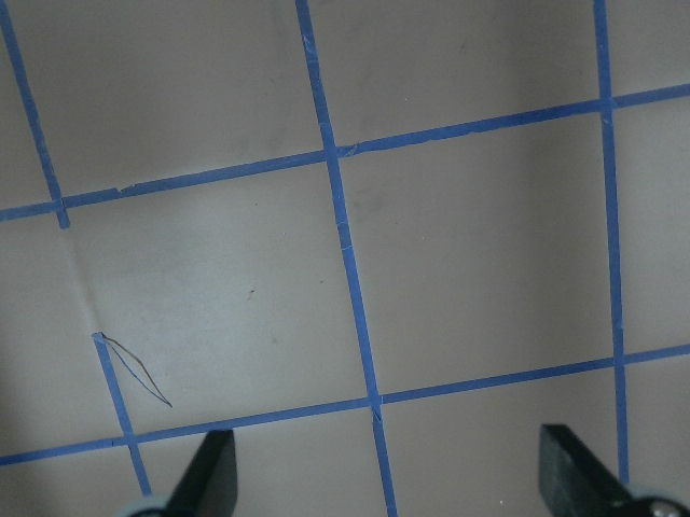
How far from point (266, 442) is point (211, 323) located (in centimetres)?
13.5

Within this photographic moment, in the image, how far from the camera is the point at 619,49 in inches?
16.40

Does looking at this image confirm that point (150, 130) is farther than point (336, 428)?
No

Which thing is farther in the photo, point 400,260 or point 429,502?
point 429,502

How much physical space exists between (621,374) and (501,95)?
292 mm

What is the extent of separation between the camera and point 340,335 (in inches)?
18.71

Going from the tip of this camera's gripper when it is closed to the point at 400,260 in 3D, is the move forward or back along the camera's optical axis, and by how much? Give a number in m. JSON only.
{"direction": "forward", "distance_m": 0.298}

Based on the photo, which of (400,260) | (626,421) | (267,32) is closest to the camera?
(267,32)

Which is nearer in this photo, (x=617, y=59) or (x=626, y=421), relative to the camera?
(x=617, y=59)

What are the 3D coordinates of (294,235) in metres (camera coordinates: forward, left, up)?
(0.453, 0.047, 0.021)

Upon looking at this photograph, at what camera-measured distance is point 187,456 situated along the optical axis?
0.51 m

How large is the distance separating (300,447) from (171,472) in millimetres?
134

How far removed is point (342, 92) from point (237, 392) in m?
0.30

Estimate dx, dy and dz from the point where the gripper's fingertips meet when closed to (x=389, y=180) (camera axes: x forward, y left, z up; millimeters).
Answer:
(281, -26, 127)

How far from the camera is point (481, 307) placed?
469 mm

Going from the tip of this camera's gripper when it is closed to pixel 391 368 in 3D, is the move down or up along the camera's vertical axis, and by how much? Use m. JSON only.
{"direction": "down", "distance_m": 0.049}

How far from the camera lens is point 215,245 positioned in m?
0.45

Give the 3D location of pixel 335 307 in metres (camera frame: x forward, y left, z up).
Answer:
(0.469, 0.011, -0.046)

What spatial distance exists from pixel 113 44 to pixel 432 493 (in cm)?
51.6

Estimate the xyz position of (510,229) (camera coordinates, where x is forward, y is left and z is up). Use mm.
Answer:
(452, -147, 26)

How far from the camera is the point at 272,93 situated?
1.390 feet

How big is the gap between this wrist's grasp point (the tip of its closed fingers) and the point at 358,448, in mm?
369

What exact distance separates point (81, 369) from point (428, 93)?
413 millimetres

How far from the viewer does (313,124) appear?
0.43 m

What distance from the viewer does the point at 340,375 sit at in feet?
1.59

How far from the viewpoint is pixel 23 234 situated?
45.2cm

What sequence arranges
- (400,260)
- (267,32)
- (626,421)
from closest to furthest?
(267,32) < (400,260) < (626,421)
